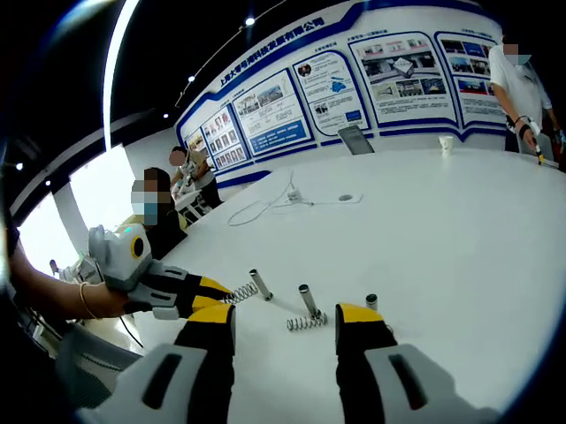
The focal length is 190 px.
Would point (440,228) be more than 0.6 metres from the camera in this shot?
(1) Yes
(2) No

2

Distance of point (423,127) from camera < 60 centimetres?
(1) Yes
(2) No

2

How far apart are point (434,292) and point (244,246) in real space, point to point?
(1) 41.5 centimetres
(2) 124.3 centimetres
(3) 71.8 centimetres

1

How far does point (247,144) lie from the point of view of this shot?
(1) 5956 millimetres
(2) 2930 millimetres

2

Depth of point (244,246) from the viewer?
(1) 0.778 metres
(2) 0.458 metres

2

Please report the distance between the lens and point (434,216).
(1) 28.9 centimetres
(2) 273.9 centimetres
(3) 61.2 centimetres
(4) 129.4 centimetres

1

